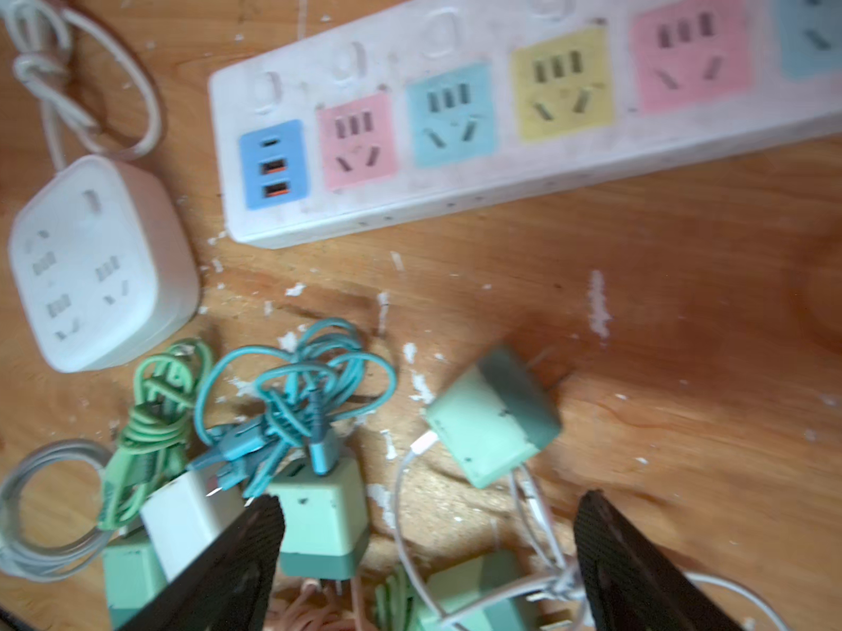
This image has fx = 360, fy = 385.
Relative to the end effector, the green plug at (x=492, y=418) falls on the right.
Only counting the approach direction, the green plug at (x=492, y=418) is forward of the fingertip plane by 49 millimeters.
